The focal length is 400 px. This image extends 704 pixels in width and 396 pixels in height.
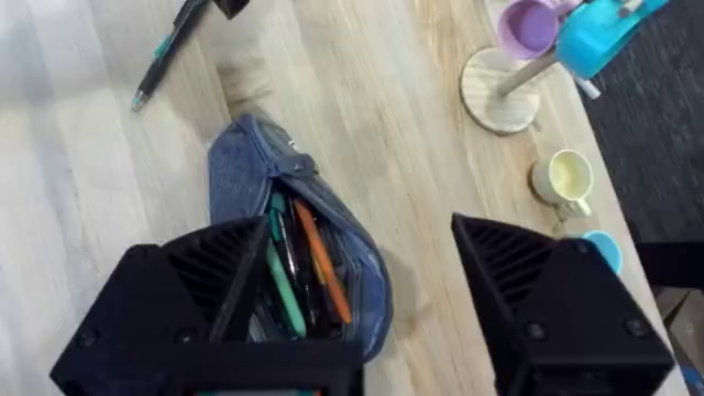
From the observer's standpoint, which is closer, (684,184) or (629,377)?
(629,377)

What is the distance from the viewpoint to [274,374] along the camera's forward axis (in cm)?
9.3

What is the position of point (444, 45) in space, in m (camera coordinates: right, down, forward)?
(0.099, -0.166, 0.454)

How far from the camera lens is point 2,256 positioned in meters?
0.318

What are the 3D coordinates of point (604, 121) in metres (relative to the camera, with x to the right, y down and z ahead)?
(0.976, -0.280, 1.584)

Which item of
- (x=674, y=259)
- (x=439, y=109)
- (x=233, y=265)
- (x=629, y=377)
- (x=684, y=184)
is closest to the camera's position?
(x=629, y=377)

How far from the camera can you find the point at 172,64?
1.228 ft

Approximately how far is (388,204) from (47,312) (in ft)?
0.998

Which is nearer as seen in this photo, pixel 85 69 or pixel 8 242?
pixel 8 242

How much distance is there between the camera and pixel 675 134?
1.678m

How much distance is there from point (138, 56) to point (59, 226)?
0.163 meters

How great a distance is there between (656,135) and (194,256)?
1992 mm

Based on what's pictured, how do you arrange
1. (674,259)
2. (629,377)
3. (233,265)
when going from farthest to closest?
(674,259), (233,265), (629,377)

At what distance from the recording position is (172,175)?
0.359 metres

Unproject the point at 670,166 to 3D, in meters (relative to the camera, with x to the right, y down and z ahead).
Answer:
(1.283, -0.106, 1.641)

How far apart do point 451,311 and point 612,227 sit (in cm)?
22.9

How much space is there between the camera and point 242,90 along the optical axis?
387mm

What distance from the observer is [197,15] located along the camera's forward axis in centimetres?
38.7

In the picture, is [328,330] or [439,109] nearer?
[328,330]

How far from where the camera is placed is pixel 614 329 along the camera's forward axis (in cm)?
10.9

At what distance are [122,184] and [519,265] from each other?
13.14 inches

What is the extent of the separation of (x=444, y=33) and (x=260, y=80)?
216mm

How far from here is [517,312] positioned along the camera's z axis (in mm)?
118
